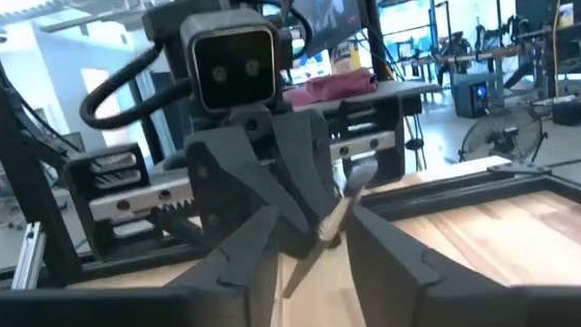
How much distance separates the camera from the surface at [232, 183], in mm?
Approx. 142 mm.

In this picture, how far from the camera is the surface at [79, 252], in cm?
Approx. 52.6 cm.

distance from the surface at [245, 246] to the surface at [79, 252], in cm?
Approx. 57.2 cm.

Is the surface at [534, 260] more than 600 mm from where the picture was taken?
No.

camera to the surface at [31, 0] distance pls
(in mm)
Approx. 3957 mm.

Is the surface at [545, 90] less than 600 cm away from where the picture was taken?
Yes.

